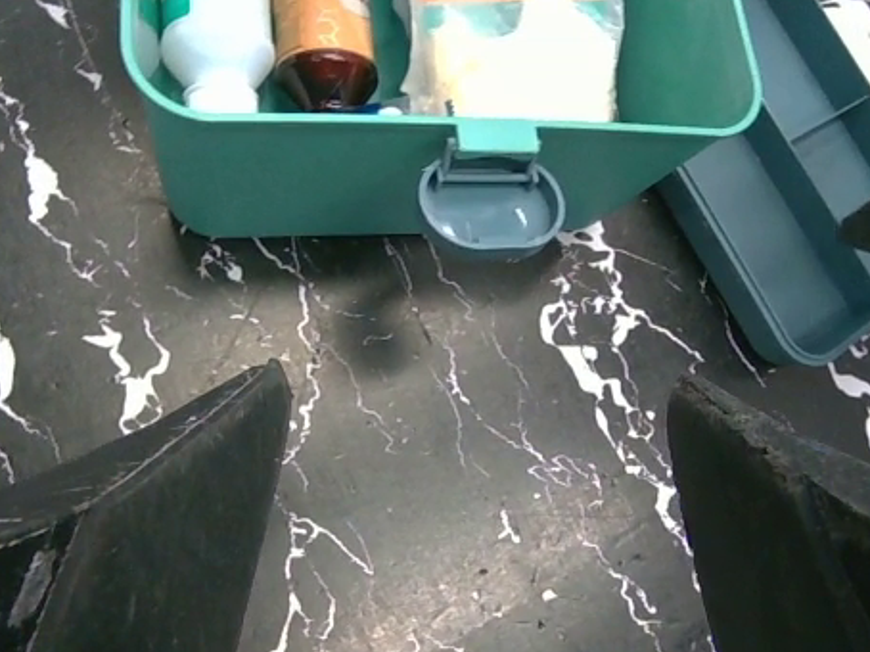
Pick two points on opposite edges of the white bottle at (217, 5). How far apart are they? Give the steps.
Real size ~ 4.3 cm
Opposite edges: (162, 7), (269, 4)
Apparent size = sqrt((269 - 162)**2 + (7 - 4)**2) = 107 px
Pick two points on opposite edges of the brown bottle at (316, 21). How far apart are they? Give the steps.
Real size ~ 4.1 cm
Opposite edges: (274, 24), (370, 19)
Apparent size = sqrt((370 - 274)**2 + (24 - 19)**2) = 96 px
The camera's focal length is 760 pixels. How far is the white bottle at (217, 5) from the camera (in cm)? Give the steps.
Depth = focal length * real size / apparent size = 760 * 4.3 / 107 = 30.5 cm
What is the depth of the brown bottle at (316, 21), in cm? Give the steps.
Depth = focal length * real size / apparent size = 760 * 4.1 / 96 = 32.5 cm
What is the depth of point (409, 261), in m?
0.35
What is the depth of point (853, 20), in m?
0.48
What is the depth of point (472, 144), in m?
0.23
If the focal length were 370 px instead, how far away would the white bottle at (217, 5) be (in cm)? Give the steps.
Depth = focal length * real size / apparent size = 370 * 4.3 / 107 = 14.9 cm
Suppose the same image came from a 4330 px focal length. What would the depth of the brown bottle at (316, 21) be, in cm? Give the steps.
Depth = focal length * real size / apparent size = 4330 * 4.1 / 96 = 184.9 cm
